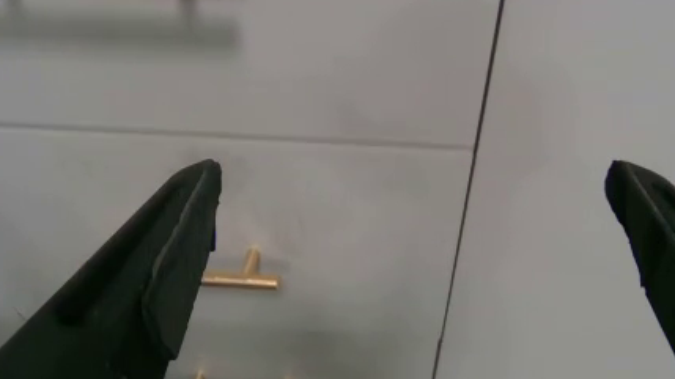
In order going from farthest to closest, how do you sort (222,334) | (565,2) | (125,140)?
(222,334) > (125,140) > (565,2)

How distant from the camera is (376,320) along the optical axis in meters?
0.408

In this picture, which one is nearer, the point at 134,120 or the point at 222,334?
the point at 134,120

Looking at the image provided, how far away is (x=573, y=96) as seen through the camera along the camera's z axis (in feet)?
0.816

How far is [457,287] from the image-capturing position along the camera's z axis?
1.208 feet

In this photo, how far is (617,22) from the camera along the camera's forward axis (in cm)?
22.0

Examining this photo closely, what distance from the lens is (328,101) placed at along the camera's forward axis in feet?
0.881

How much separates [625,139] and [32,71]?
0.312 metres

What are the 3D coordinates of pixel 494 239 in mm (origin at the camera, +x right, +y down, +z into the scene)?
(103, 33, 329)

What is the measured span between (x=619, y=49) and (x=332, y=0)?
0.134m

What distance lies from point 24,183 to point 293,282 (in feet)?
0.603

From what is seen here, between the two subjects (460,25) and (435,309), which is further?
(435,309)

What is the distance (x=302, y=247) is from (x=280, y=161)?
0.077m

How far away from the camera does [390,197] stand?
1.023 ft

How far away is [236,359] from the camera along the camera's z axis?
47.6 centimetres

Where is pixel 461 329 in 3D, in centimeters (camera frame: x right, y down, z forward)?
(10.0, 11.2, 40.6)

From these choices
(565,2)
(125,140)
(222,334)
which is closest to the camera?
(565,2)

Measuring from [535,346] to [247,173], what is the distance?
0.280 m

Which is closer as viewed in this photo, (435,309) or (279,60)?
(279,60)

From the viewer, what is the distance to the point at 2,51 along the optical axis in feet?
0.884

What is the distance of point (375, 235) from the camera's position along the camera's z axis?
337mm

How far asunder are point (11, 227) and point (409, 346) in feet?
1.014

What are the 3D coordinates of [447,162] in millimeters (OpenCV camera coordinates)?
(63, -15, 288)
